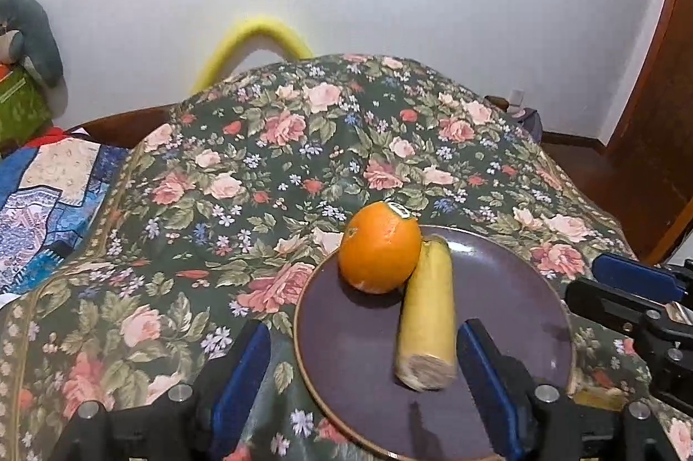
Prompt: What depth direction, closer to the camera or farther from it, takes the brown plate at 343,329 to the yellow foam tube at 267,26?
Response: farther

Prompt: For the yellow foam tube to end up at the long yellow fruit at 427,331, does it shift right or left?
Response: right

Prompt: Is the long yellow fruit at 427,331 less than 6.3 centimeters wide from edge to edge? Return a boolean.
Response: true

